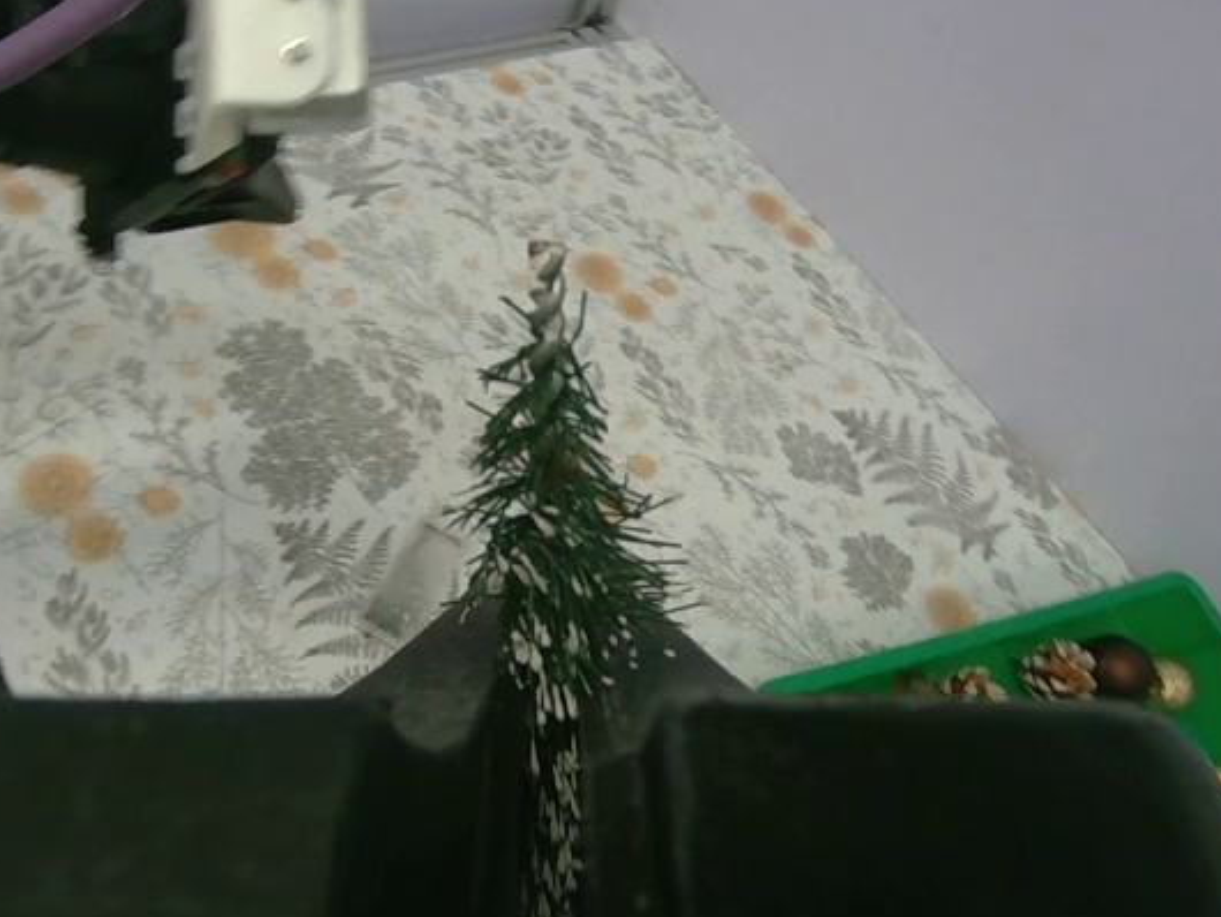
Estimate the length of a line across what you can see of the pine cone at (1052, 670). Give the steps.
Real span ≈ 4.5 cm
Endpoints: (1019, 670), (1093, 670)
Span in the image = 1093 - 1019 = 74 px
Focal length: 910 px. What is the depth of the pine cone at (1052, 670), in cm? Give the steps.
Depth = focal length · real span / span in the image = 910 · 4.5 / 74 = 55.3 cm
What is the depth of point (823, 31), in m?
0.749
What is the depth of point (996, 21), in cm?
63.4
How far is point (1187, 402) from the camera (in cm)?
62.4
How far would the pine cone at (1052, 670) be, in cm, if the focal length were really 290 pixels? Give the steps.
Depth = focal length · real span / span in the image = 290 · 4.5 / 74 = 17.6 cm
